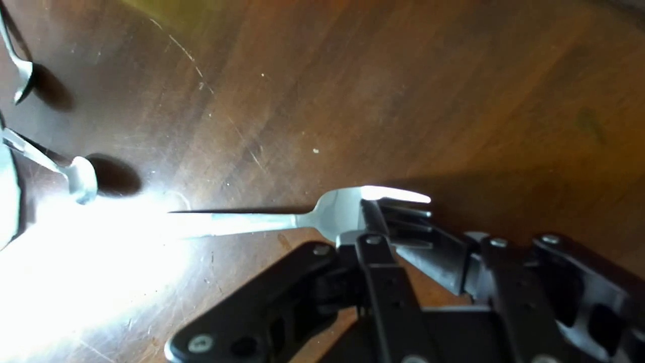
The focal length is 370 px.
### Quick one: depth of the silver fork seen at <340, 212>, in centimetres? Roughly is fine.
About 19cm.

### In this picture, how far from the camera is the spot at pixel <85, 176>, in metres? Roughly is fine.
Roughly 0.27m from the viewpoint.

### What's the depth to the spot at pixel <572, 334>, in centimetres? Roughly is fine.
Around 10cm.

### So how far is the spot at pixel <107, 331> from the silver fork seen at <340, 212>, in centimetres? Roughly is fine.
About 22cm, straight-line.

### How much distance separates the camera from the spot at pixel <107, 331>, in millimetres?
Roughly 281mm.

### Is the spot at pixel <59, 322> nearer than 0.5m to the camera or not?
Yes.

